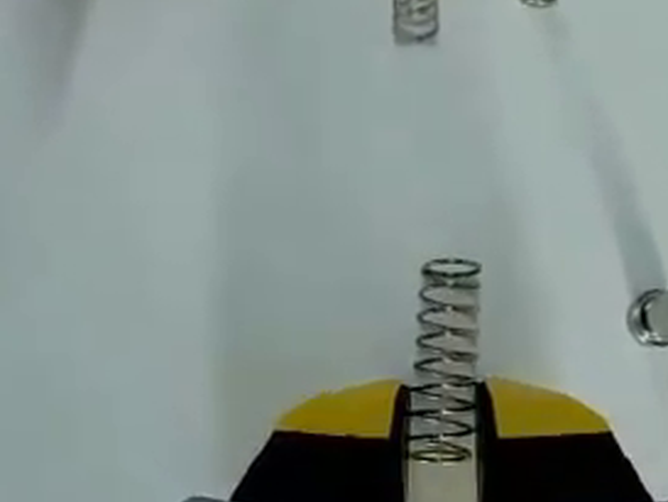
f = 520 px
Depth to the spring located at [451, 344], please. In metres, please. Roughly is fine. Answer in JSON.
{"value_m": 0.13}

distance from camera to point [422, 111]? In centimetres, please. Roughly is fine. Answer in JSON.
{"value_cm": 15}

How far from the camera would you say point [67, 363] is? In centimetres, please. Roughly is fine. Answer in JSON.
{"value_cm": 15}

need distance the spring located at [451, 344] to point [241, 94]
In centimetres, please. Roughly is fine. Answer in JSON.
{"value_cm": 10}

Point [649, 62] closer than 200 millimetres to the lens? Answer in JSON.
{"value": true}

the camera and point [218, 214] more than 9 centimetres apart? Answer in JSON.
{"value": true}

